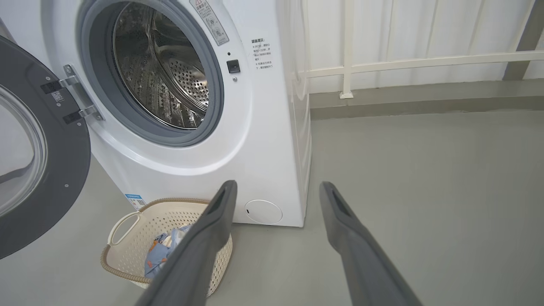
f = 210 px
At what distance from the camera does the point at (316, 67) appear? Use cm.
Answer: 112.7 centimeters
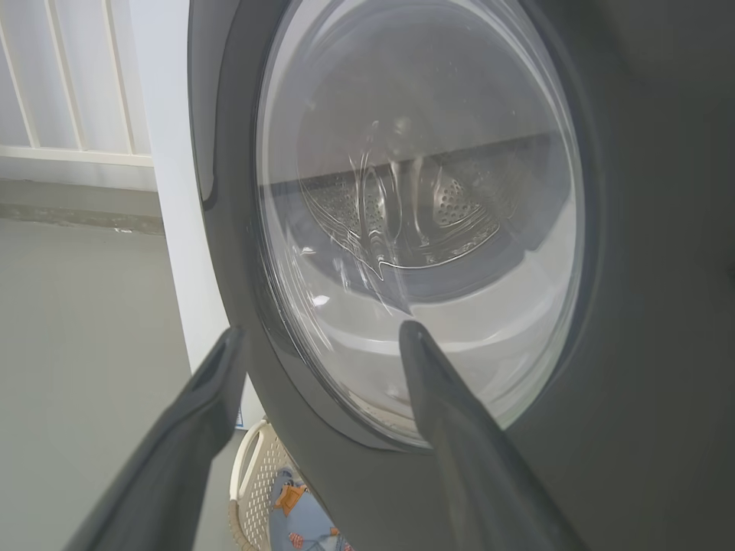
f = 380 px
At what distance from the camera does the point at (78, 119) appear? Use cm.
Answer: 108.9 centimeters
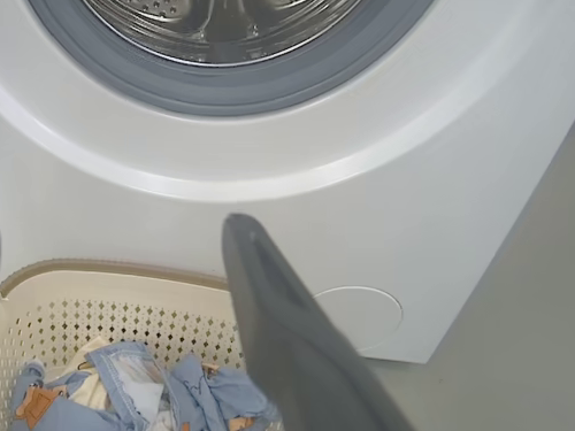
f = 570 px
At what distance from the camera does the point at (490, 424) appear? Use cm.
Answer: 68.7 centimeters
